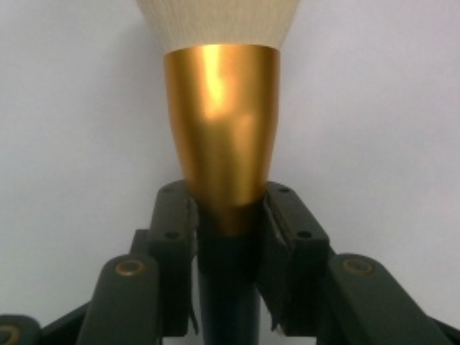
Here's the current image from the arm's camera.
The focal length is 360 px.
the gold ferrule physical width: 2 centimeters
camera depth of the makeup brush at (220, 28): 7 centimeters
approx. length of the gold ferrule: 4 centimeters
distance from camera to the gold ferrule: 7 centimeters
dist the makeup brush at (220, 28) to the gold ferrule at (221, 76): 1 centimeter
